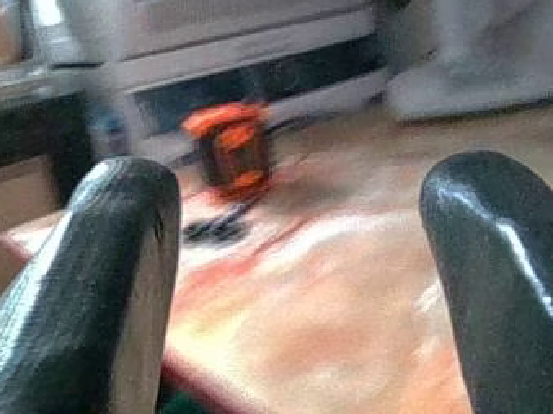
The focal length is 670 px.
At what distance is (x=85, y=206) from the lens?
8.7 cm

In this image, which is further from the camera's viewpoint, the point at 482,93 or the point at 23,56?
the point at 23,56

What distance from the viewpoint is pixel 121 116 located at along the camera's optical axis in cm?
111.4

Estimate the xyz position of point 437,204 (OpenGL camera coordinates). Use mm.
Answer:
(25, 0, -106)

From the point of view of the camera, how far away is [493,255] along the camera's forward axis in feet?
0.268

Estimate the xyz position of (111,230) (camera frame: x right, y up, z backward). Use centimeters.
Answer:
(-2.0, -0.3, -7.9)

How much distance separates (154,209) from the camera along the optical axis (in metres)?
0.090

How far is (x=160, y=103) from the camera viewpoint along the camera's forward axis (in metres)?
1.091

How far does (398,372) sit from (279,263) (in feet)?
0.612

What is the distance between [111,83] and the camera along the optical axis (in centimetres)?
110.7

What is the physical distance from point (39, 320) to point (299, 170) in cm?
74.0

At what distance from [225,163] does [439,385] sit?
0.406m

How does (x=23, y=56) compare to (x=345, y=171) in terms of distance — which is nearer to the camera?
(x=345, y=171)

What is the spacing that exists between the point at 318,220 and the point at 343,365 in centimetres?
24.1

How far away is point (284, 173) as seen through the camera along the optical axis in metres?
0.796

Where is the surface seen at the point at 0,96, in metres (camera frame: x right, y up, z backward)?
(-0.465, 0.186, -1.101)

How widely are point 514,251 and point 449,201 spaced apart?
24 mm

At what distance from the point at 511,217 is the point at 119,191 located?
51 mm

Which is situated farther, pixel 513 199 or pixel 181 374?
pixel 181 374

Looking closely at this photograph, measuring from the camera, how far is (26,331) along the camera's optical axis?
6.3cm

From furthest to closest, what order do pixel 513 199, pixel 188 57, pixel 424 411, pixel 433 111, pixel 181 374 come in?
pixel 188 57 → pixel 433 111 → pixel 181 374 → pixel 424 411 → pixel 513 199

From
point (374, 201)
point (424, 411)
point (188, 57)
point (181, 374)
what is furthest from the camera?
point (188, 57)

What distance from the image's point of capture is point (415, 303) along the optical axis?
0.447 meters
